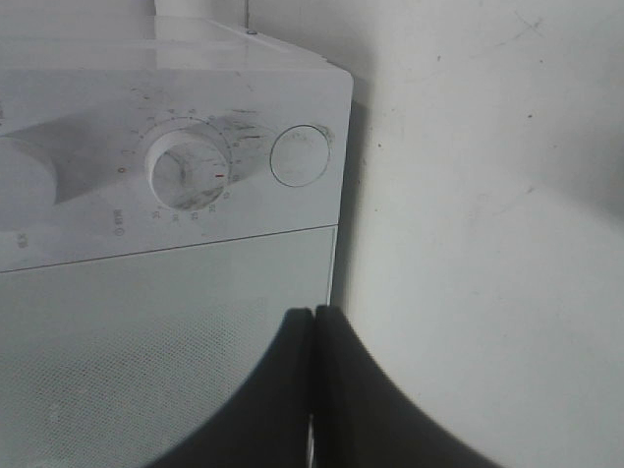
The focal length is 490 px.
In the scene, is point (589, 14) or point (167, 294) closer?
point (589, 14)

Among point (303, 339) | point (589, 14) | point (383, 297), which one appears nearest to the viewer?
point (303, 339)

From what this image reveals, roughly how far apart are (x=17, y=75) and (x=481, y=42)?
18.9cm

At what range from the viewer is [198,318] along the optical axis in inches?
11.39

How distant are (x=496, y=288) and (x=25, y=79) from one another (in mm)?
214

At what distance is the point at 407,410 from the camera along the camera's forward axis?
7.6 centimetres

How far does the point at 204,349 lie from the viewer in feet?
0.991

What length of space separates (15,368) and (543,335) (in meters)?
0.250

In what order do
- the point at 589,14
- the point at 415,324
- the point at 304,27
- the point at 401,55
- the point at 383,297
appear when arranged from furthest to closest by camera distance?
the point at 304,27 → the point at 383,297 → the point at 415,324 → the point at 401,55 → the point at 589,14

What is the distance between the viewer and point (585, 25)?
15.8 cm

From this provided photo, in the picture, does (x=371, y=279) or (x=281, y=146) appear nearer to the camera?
(x=281, y=146)

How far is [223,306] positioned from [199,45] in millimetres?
156

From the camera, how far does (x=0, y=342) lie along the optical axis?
0.806 feet

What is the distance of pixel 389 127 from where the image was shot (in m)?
0.267

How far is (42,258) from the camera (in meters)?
0.235

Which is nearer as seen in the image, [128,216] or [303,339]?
[303,339]

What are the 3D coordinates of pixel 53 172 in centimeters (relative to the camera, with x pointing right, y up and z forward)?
(-10.9, 2.6, 20.9)

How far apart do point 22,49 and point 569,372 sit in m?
0.274

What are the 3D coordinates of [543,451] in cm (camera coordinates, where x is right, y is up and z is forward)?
(9.2, -8.7, 20.1)

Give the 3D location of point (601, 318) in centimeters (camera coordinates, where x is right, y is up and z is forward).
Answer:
(9.8, -2.8, 16.9)

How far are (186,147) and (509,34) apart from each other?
0.142 meters

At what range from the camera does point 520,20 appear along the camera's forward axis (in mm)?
181

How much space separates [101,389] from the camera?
0.284 metres
